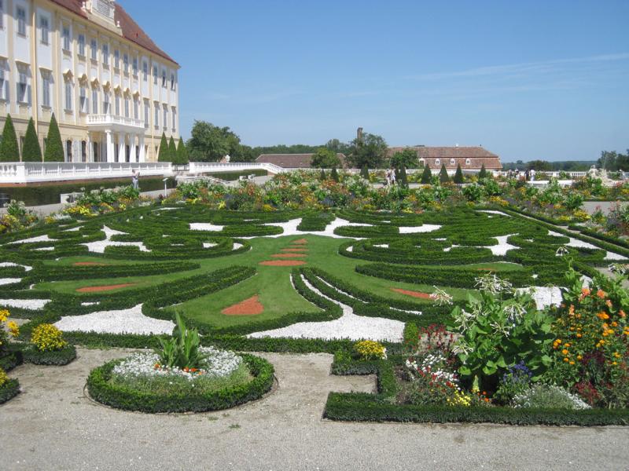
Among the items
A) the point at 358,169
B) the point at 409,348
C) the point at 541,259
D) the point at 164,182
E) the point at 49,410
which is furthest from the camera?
the point at 358,169

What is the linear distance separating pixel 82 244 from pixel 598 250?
49.8ft

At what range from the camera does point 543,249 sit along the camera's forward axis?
57.1ft

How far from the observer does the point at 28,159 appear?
34.2 m

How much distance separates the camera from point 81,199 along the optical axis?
25.3m

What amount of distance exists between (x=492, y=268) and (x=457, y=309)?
809cm

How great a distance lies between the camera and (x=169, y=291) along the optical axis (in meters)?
12.8

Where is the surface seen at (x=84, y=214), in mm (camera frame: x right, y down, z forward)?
(-9032, -818, 24109)

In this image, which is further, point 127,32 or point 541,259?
point 127,32

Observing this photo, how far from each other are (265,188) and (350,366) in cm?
2176

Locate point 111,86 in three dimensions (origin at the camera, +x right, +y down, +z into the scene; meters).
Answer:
(-16.35, -11.98, 49.38)

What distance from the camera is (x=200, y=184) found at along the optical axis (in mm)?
32312

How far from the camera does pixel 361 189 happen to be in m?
30.5

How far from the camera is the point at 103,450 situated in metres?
6.11

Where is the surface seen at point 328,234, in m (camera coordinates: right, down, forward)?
(0.48, -0.04, 21.20)

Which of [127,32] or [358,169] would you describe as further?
[358,169]

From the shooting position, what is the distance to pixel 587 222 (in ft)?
81.3

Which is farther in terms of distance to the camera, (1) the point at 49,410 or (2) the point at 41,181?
(2) the point at 41,181

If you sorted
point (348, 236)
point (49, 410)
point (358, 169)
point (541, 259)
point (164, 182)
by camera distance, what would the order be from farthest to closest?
1. point (358, 169)
2. point (164, 182)
3. point (348, 236)
4. point (541, 259)
5. point (49, 410)

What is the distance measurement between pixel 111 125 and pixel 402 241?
112 feet

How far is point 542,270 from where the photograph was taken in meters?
14.8

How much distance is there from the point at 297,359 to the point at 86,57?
139 ft

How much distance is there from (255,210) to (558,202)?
45.6ft
